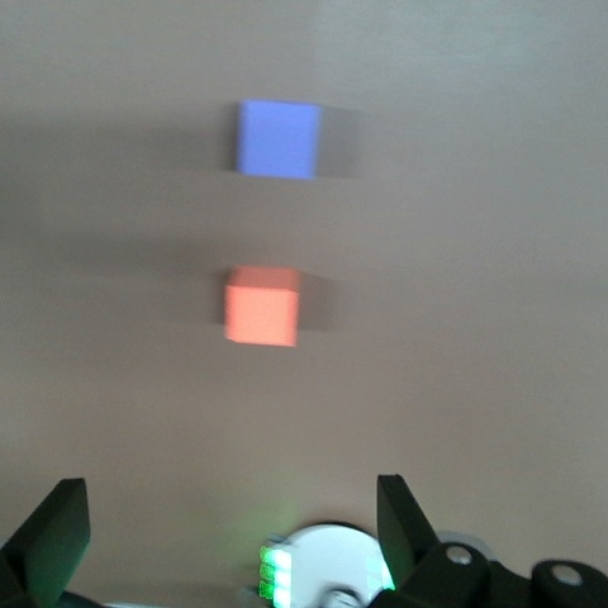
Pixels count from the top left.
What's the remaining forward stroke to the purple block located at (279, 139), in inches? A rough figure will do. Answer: about 11 inches
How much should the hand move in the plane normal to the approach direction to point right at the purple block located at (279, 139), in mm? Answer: 25 millimetres to the right, 169 millimetres up
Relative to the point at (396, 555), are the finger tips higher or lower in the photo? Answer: higher
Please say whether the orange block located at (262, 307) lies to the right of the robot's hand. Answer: yes
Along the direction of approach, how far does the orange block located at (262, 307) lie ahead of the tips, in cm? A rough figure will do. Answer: about 32 centimetres
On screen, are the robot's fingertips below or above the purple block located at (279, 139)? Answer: below
